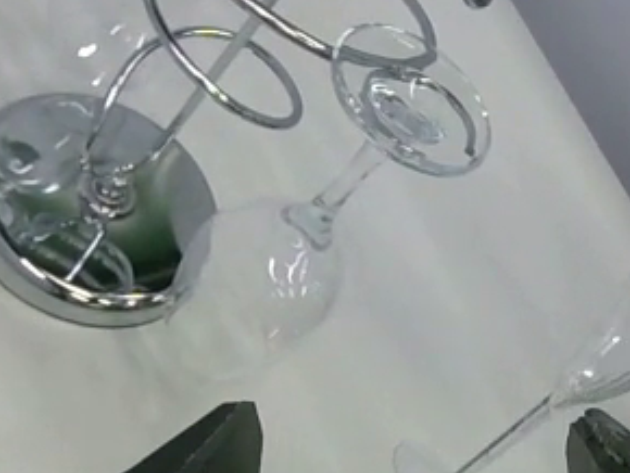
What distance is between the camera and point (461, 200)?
0.704 m

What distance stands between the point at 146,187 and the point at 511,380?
303 millimetres

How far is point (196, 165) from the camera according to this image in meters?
0.555

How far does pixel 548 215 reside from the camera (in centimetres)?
75.9

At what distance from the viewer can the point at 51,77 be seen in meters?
0.552

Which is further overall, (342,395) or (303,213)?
(342,395)

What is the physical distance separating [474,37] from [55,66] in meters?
0.431

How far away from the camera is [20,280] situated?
18.24 inches

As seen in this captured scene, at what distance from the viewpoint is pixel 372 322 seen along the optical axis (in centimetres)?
58.8

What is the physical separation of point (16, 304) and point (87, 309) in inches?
1.42

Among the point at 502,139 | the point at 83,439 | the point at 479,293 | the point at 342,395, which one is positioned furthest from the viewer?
the point at 502,139

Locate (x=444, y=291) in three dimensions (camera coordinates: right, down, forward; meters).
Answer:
(0.099, 0.042, 0.640)

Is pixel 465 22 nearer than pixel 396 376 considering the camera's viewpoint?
No

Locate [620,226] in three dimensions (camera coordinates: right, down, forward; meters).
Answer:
(0.301, -0.010, 0.816)

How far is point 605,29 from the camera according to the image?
901 mm

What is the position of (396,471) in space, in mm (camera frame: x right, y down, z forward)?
(52, 152, 534)

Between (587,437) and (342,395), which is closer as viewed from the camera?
(587,437)

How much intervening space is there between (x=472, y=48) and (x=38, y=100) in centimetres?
44.8

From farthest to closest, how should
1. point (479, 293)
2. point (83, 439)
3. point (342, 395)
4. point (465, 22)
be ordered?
point (465, 22) → point (479, 293) → point (342, 395) → point (83, 439)

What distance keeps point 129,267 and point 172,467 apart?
391mm

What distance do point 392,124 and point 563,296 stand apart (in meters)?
0.453

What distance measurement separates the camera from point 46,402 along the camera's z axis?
0.446 m

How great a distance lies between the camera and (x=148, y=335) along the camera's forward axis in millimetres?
495
